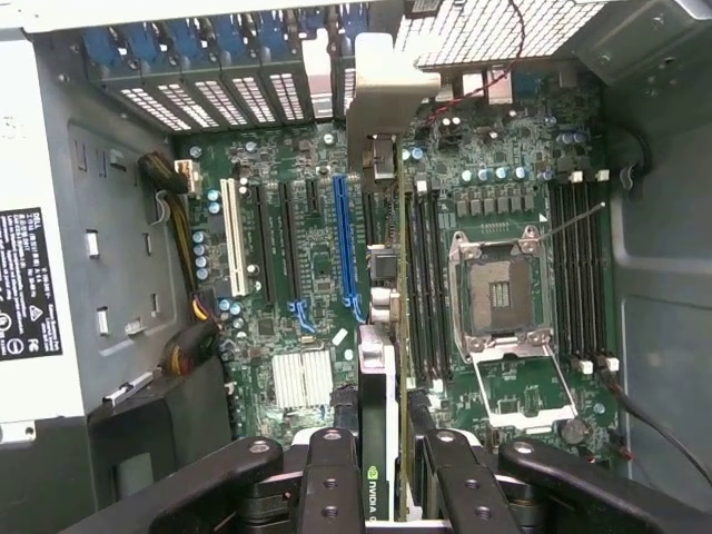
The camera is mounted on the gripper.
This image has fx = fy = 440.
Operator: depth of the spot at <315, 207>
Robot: about 32.8 cm
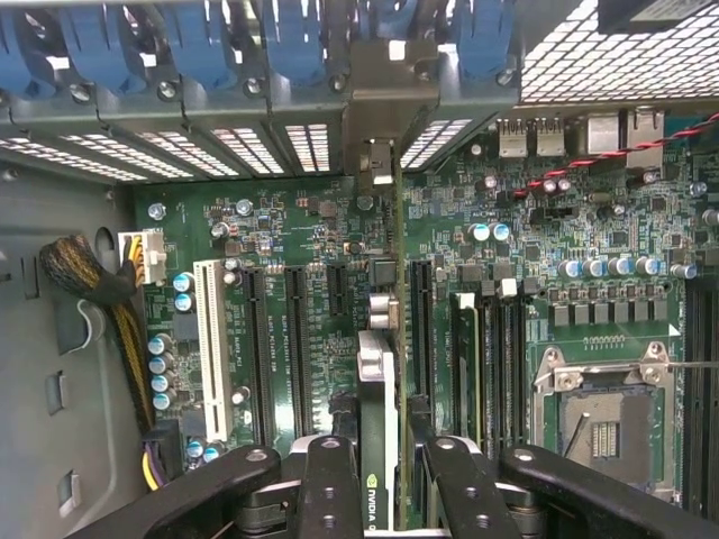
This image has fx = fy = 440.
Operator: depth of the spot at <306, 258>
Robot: about 21.8 cm
